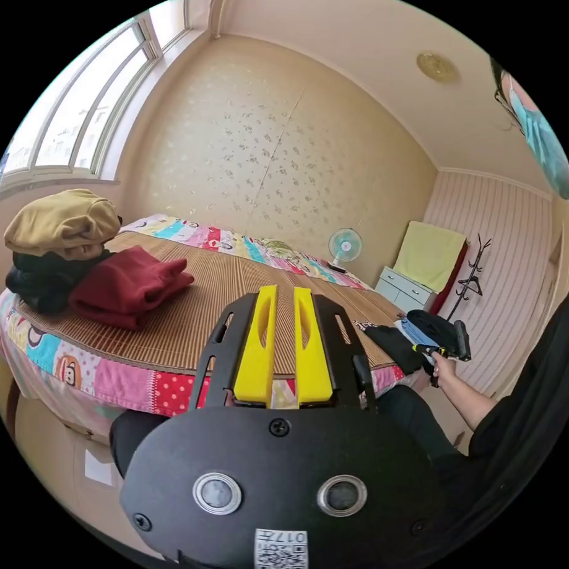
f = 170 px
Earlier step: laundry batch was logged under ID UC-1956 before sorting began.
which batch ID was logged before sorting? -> UC-1956
How far is point [404, 214] from me, looking through this camera in m? -> 2.67m
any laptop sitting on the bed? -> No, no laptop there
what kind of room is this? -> A bedroom
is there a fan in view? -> Yes, there's a small fan at the far side of the bed.
